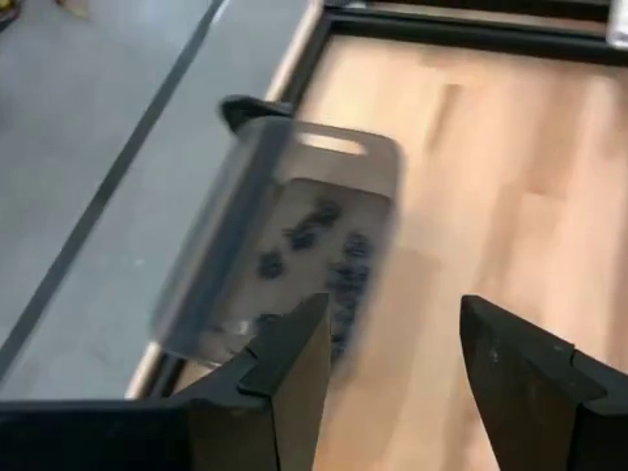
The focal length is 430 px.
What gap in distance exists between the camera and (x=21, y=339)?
1493 mm

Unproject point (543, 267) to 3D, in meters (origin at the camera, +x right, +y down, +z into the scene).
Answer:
(0.185, 0.026, 0.323)

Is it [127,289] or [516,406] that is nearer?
[516,406]

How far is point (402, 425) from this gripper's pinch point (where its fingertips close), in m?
0.241

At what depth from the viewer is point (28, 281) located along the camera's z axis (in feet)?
5.185

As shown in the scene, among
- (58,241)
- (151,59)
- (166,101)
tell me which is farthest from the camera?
(151,59)

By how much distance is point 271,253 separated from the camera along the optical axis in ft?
1.283

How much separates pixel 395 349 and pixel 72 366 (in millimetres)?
1380

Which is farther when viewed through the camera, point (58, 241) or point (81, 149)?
point (81, 149)

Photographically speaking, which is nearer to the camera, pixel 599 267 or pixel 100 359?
pixel 599 267

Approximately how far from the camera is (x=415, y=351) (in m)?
0.328

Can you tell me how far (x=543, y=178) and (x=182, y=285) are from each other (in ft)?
1.013

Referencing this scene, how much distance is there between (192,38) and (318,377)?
2.026 metres

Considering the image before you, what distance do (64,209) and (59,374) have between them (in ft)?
1.990

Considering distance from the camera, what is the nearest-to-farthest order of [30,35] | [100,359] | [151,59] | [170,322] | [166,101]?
[170,322] < [100,359] < [166,101] < [151,59] < [30,35]

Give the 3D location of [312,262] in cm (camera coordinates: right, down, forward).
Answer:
(-0.1, 2.4, 37.8)

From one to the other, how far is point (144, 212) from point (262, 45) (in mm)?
802

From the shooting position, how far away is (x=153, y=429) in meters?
0.036

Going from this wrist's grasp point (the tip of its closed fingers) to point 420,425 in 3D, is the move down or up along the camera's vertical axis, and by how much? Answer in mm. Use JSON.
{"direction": "down", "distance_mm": 122}

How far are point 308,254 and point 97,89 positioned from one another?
185.9cm

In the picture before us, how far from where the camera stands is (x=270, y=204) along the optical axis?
16.19 inches

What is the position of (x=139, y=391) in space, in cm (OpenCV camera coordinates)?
(-14.2, 12.8, 36.1)

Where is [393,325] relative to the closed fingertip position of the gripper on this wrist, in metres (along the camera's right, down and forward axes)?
(0.043, 0.053, 0.233)

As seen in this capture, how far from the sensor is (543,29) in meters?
0.387

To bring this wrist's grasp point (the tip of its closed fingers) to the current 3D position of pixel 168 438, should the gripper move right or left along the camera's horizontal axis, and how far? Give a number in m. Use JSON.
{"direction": "left", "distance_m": 0.034}

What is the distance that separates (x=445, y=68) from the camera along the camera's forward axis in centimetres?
42.0

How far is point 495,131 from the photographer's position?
380mm
